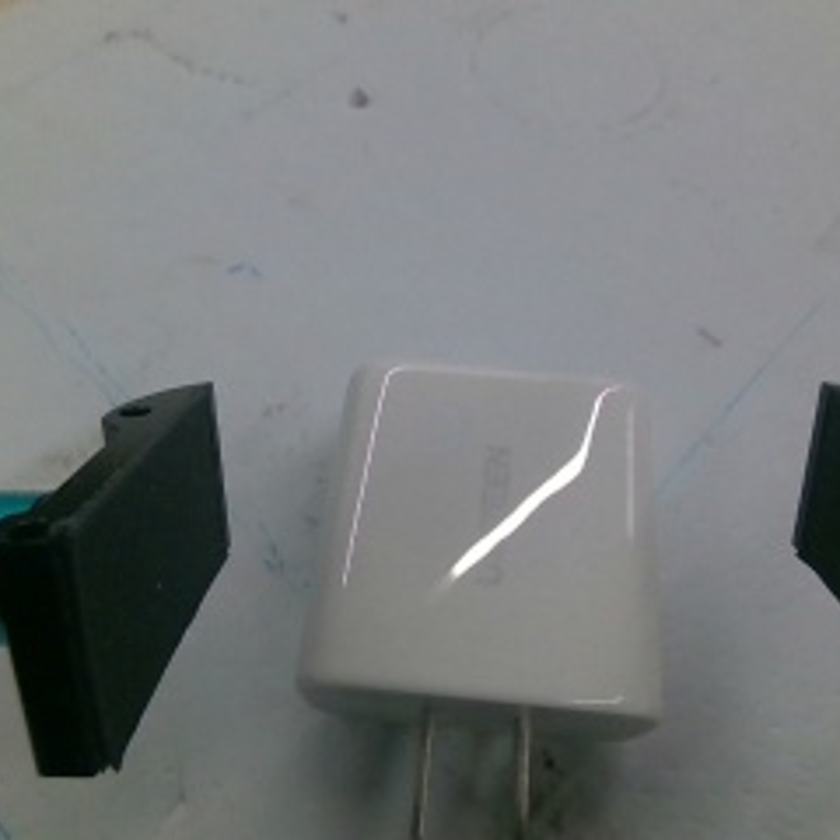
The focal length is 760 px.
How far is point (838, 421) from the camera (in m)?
0.095
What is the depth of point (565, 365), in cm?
14.8
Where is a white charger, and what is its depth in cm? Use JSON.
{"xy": [484, 617], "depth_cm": 9.6}
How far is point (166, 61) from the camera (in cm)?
18.9
